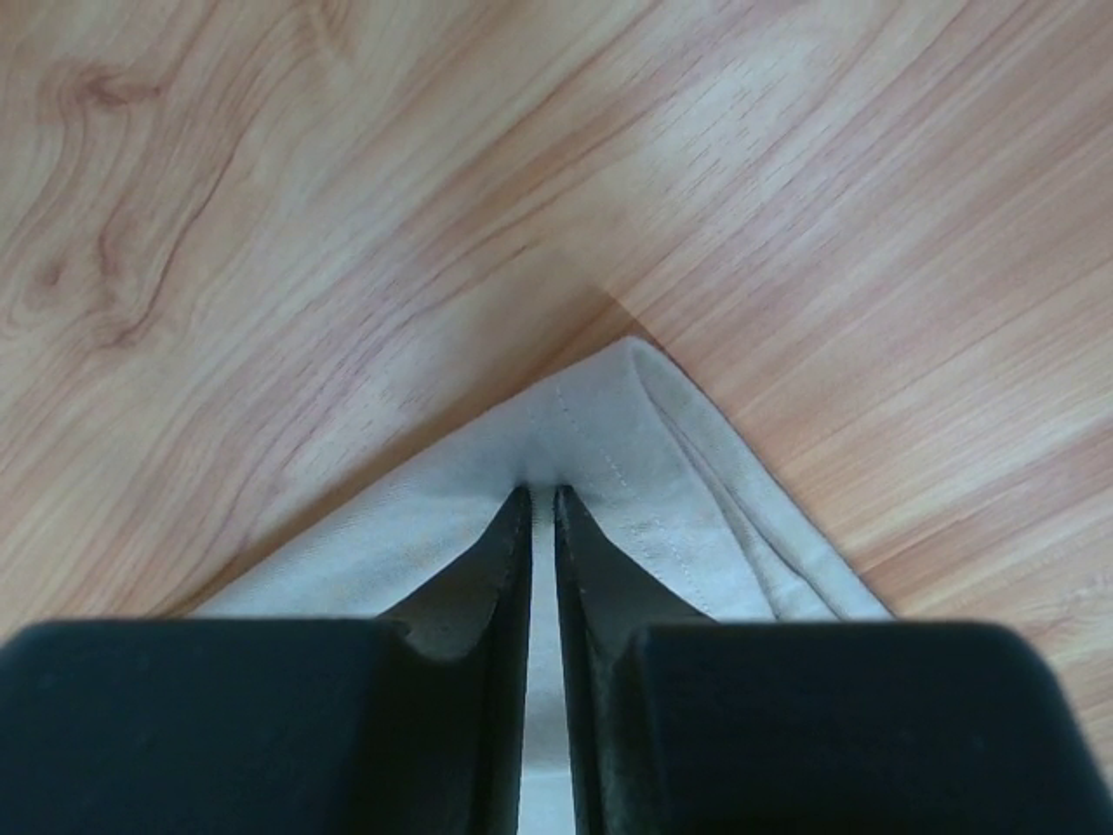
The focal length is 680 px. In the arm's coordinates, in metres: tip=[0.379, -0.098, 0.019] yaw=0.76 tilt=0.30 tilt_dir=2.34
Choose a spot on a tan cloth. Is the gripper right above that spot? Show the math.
Tan cloth: pixel (619, 427)
Where the gripper would land: (544, 501)
Offset right in the picture ~ 0.015 m
Offset up in the picture ~ 0.022 m
Picture right, in the arm's axes = (cos(yaw), sin(yaw)) = (cos(0.76), sin(0.76)) = (0.725, 0.689)
Picture up, in the arm's axes = (-sin(yaw), cos(yaw)) = (-0.689, 0.725)
Move = offset right * picture right + offset up * picture up = 0.015 * (0.725, 0.689) + 0.022 * (-0.689, 0.725) = (-0.004, 0.026) m
New position = tip + move = (0.379, -0.098) + (-0.004, 0.026) = (0.375, -0.072) m
Length of the move = sqrt((-0.004)**2 + 0.026**2) = 0.026 m
Lined up (within 0.02 m)? 0.026 >= 0.02, so no
